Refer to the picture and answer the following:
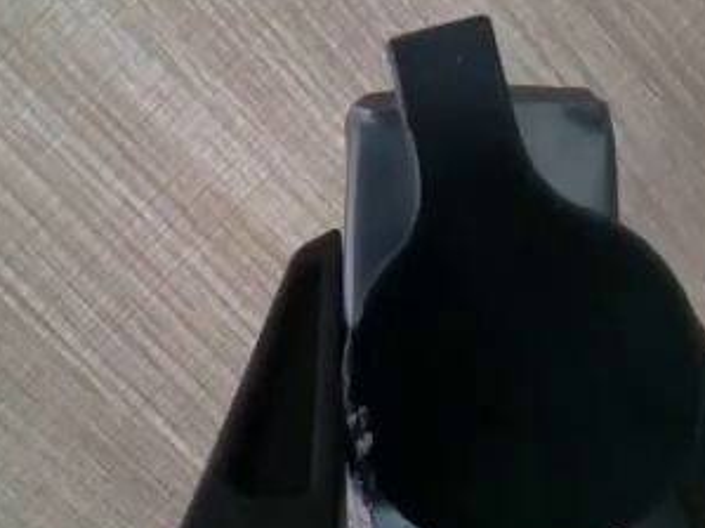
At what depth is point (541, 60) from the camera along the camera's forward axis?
0.18 meters

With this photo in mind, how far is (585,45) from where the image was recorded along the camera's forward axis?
0.18m

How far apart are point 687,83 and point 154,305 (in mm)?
141

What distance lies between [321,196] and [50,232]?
6.6cm

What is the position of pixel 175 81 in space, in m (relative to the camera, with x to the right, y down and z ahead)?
(-0.041, -0.043, 0.187)

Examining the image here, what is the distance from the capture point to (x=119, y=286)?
18.9 centimetres

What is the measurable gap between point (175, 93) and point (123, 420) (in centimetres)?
8.1

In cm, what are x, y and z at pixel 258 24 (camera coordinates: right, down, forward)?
(-2.2, -5.7, 18.7)

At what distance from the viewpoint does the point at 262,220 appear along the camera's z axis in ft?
0.62

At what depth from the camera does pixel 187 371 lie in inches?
7.47

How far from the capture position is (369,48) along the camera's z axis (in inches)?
7.32

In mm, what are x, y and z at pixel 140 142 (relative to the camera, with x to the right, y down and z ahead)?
(-50, -29, 188)

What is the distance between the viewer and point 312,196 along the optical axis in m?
0.19

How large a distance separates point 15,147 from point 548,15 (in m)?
0.13

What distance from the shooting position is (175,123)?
188mm

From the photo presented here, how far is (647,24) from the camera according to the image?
184 millimetres
